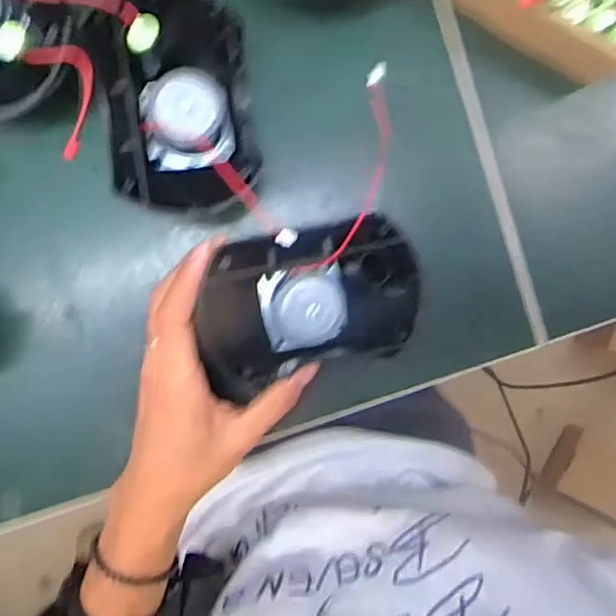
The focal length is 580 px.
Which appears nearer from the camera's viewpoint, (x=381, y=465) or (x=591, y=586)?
(x=591, y=586)

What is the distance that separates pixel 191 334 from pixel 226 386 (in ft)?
0.13

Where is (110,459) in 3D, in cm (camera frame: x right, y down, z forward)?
(-14.2, 10.9, 41.6)

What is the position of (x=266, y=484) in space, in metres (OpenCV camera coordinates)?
(-0.038, 0.162, 0.530)

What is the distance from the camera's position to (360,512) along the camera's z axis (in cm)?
46.0

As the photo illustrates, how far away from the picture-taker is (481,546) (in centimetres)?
38.6

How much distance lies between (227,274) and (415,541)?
0.24 meters

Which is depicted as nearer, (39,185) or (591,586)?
(591,586)

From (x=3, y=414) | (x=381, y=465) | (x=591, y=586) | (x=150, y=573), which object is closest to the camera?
(x=591, y=586)

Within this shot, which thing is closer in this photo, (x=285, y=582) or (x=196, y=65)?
(x=196, y=65)

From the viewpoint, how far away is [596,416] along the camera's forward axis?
3.692ft

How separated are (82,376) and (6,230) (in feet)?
0.37

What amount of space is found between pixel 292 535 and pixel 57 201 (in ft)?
1.00

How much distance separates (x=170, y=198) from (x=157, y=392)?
0.371 feet

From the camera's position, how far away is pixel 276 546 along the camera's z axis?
457 mm

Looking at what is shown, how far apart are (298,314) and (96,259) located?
0.15 m

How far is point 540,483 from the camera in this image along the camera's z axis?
117.8 centimetres

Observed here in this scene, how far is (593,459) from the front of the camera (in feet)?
3.74

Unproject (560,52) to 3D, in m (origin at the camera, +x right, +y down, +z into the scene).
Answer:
(0.167, -0.169, 0.383)

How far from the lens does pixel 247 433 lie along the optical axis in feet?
1.18

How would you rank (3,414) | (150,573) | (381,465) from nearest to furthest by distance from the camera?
(150,573) → (3,414) → (381,465)

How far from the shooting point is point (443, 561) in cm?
39.4

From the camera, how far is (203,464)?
35.5 centimetres
